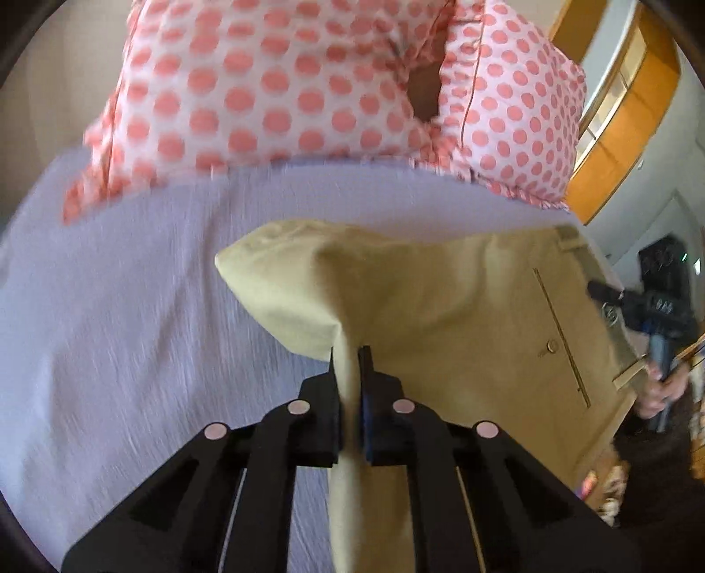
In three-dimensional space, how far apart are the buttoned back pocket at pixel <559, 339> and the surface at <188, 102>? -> 40.4 cm
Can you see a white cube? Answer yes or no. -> no
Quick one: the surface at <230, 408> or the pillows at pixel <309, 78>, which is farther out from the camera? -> the pillows at pixel <309, 78>
